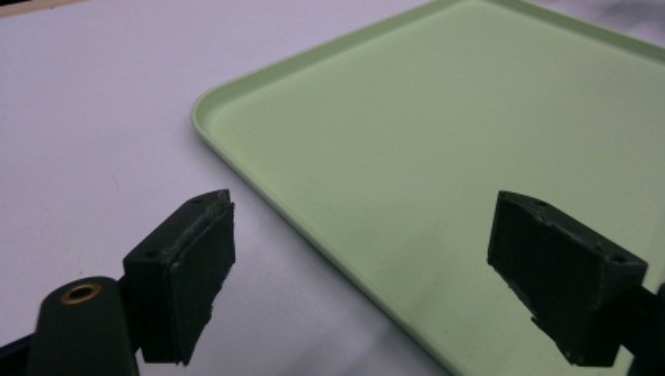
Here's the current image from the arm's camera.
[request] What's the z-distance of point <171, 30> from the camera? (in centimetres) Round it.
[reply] 31 cm
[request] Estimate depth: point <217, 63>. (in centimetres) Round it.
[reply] 28 cm
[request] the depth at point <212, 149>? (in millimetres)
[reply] 208 mm
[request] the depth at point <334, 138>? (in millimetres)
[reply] 225 mm
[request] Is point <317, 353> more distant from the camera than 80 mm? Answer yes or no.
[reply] Yes
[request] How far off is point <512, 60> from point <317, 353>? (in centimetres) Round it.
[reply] 30 cm
